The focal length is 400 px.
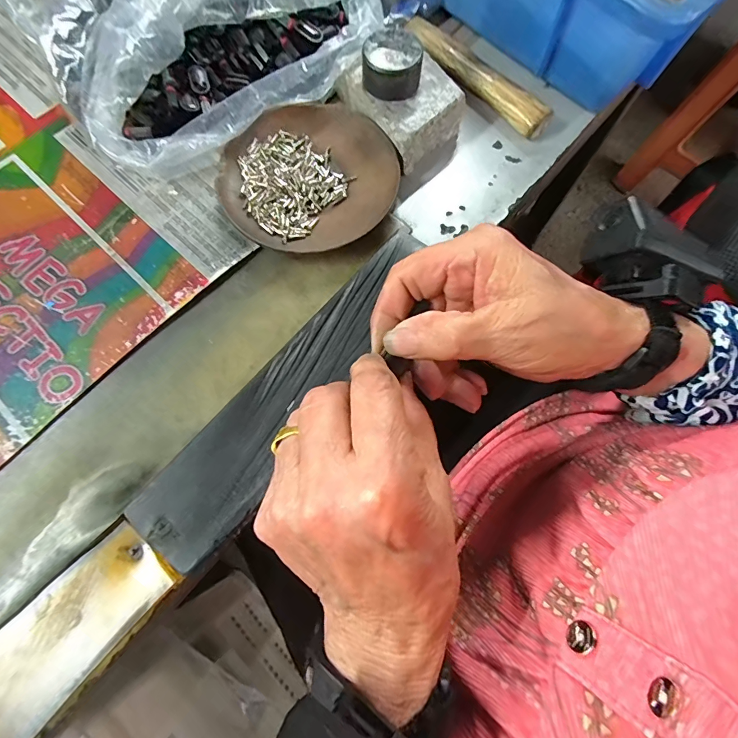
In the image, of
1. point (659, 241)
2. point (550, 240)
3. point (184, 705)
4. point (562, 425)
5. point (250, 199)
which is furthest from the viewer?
point (550, 240)

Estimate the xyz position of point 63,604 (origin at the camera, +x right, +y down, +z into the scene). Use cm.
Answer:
(-14.9, 11.5, 19.4)

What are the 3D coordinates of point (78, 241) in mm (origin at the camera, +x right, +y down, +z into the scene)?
(-190, -83, 260)

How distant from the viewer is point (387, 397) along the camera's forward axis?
14.7 cm

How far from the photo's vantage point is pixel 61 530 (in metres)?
0.20

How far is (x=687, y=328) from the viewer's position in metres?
0.21

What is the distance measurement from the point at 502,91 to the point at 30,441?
0.38m

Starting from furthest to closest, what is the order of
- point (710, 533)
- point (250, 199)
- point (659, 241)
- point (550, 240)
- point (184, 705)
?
point (550, 240) → point (184, 705) → point (250, 199) → point (659, 241) → point (710, 533)

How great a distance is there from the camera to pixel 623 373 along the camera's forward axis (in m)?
0.20

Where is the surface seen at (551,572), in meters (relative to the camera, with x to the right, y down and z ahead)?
(0.092, 0.102, 0.200)

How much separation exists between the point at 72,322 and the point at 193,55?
214 millimetres

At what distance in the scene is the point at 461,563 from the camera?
24.5 cm

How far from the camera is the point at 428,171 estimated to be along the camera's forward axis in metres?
0.28

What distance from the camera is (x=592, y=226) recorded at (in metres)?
1.04

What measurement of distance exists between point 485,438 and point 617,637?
7.31 inches

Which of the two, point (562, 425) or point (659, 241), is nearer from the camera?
point (659, 241)

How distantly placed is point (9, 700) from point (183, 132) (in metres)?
0.32

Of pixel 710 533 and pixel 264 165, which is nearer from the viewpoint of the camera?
pixel 710 533

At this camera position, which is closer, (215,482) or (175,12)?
(215,482)

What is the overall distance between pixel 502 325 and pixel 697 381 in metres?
0.13

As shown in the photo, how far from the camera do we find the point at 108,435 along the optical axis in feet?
0.73

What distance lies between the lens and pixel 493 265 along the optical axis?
0.570 feet

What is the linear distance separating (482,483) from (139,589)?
0.21 m
